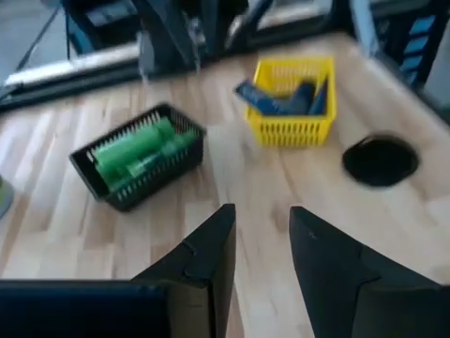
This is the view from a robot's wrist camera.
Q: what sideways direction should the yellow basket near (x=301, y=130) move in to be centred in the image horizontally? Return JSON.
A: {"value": "left"}
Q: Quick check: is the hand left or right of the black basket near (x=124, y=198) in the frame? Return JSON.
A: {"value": "right"}
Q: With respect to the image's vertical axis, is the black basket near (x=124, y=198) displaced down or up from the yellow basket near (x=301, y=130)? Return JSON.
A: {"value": "down"}
